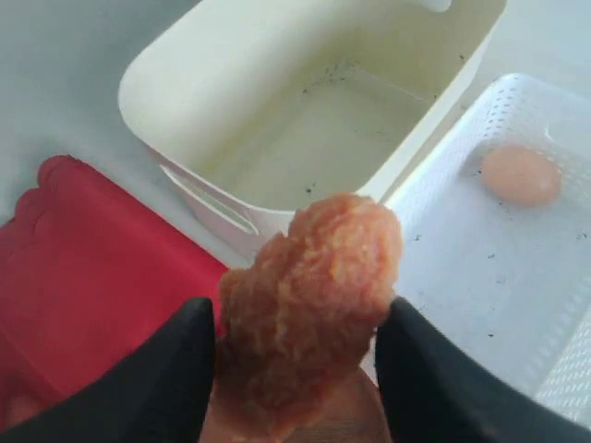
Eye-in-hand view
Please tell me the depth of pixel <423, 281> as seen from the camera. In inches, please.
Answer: 13.6 inches
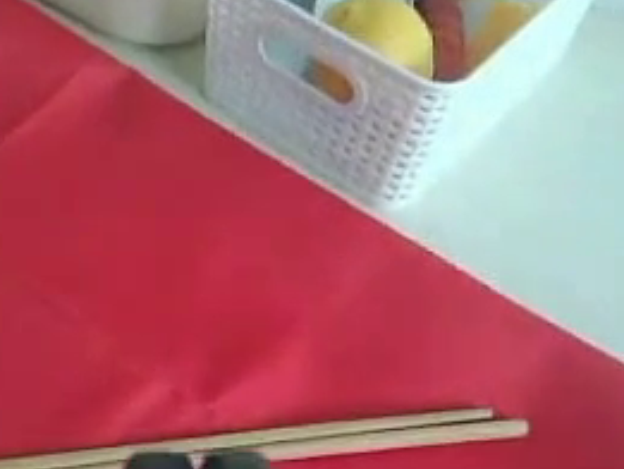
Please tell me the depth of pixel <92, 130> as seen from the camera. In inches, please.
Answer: 22.5 inches
